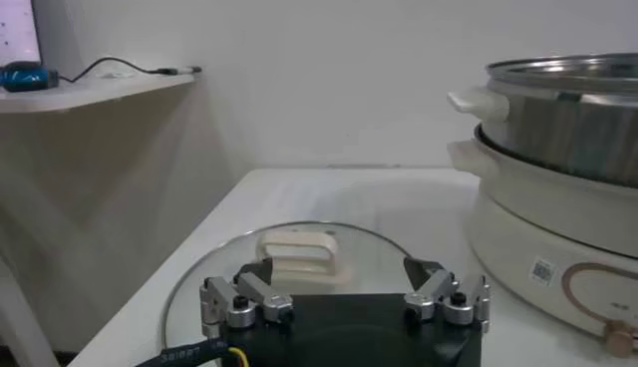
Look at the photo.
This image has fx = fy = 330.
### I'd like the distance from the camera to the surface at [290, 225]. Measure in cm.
48.5 centimetres

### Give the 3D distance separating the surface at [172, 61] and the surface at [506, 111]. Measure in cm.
63.3 centimetres

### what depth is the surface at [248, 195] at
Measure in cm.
59.7 centimetres

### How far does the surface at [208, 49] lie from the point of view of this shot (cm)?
65.2 centimetres

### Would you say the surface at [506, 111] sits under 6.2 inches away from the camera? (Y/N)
N

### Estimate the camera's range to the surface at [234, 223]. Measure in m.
0.508 metres

